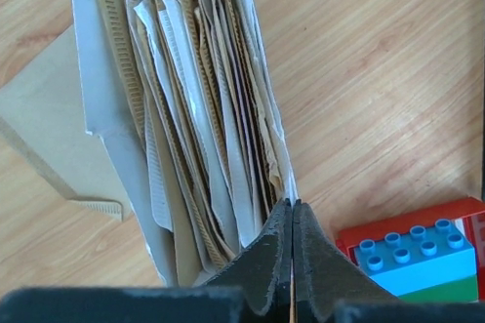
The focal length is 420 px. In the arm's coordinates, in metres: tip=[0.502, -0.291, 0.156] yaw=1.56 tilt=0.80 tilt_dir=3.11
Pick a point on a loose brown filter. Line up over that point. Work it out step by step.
Loose brown filter: pixel (42, 127)
Spot straight below the gripper: (288, 166)
Gap right in the picture ≈ -0.159 m
Gap up in the picture ≈ 0.025 m
Picture right, in the arm's axes = (cos(yaw), sin(yaw)) = (cos(1.56), sin(1.56)) = (0.011, 1.000)
Picture up, in the arm's axes = (-sin(yaw), cos(yaw)) = (-1.000, 0.011)
Move = gap right · picture right + gap up · picture up = -0.159 · (0.011, 1.000) + 0.025 · (-1.000, 0.011) = (-0.027, -0.159) m
New position = tip + move = (0.502, -0.291) + (-0.027, -0.159) = (0.475, -0.450) m
Distance to move = √((-0.027)² + (-0.159)²) = 0.161 m
Lined up before moving (within 0.02 m)? 0.161 ≥ 0.02, so no
